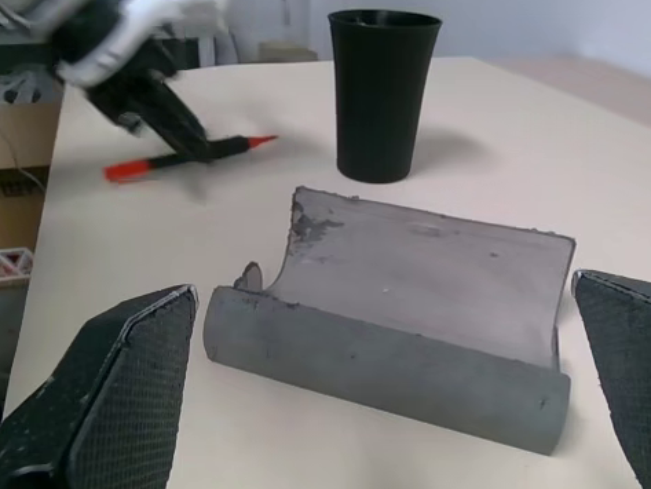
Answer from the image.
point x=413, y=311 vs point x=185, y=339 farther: Point x=413, y=311.
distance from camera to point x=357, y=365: 221 millimetres.
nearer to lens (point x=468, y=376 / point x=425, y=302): Point x=468, y=376.
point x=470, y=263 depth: 279 millimetres.
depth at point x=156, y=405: 78 millimetres.
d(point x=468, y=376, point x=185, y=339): 145 millimetres.
